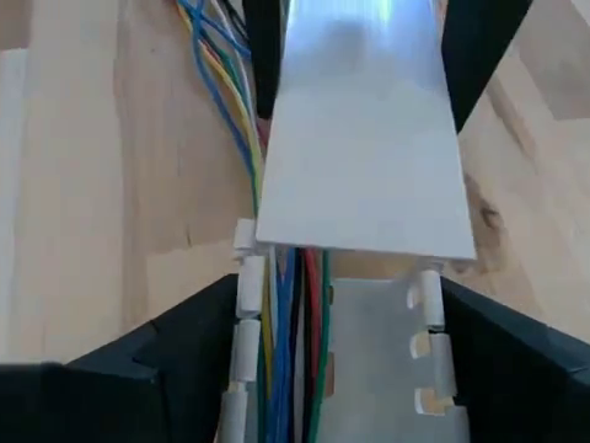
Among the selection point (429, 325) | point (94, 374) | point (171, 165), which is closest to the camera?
point (94, 374)

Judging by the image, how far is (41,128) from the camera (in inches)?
6.63

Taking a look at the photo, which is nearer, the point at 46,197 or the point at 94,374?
the point at 94,374

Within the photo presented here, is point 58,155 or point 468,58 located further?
point 58,155

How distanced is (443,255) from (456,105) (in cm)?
5.4

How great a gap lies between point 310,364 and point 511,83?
6.25 inches

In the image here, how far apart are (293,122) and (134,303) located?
0.085 m

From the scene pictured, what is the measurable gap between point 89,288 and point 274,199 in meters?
0.087

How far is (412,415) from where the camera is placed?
124mm

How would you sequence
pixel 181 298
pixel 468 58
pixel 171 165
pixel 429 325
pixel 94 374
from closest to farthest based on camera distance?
pixel 94 374
pixel 429 325
pixel 468 58
pixel 181 298
pixel 171 165

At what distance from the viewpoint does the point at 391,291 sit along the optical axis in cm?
14.1

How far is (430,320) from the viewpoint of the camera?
0.294 ft

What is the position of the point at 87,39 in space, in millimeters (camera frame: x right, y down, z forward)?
(-99, -87, 190)

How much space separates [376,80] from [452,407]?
87 mm

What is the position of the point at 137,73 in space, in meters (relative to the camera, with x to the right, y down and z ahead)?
(-0.072, -0.068, 0.183)

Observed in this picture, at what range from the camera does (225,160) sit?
6.47 inches

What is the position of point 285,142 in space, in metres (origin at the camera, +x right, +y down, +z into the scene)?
(-0.002, -0.020, 0.102)

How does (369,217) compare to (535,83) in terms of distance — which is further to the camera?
(535,83)

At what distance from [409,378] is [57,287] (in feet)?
0.412

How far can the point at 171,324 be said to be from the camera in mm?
74

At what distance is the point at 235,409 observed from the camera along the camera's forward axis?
7.9cm

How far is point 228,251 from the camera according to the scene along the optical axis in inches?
5.81

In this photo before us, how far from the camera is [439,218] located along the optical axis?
0.307ft
